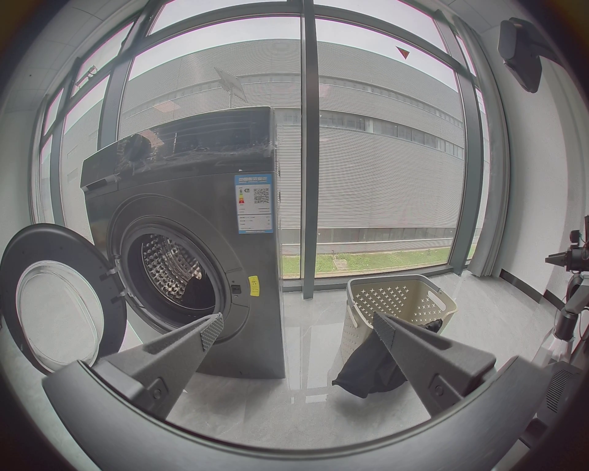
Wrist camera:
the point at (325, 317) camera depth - 0.83 m
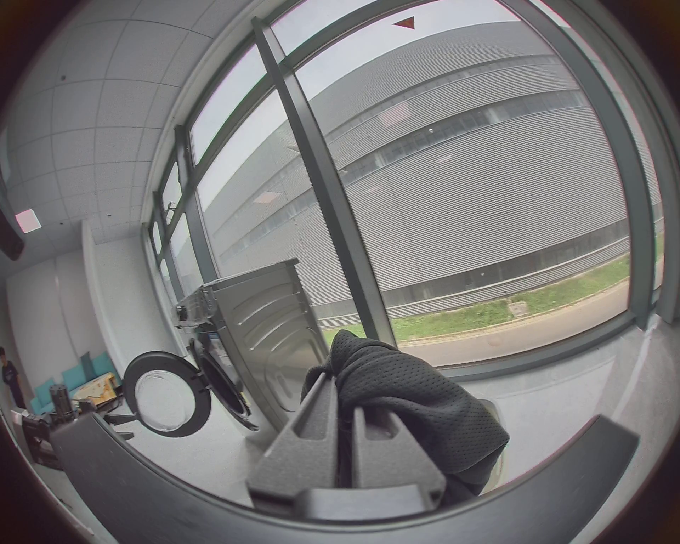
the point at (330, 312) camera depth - 1.05 m
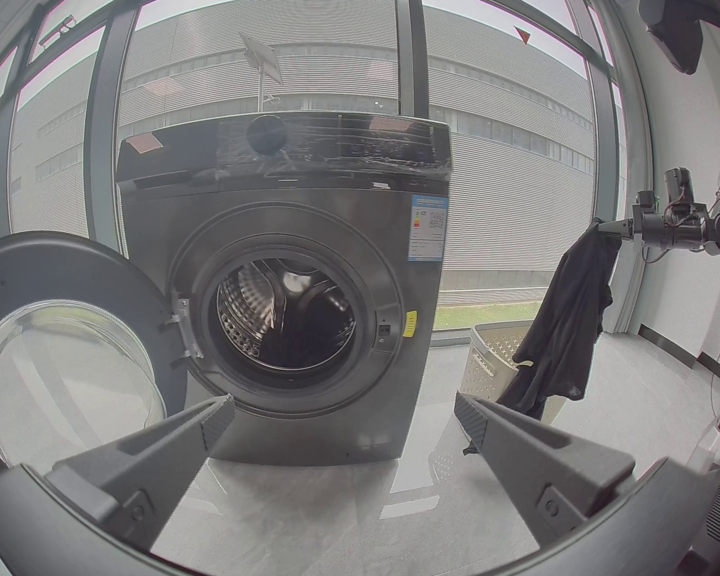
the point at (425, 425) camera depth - 0.74 m
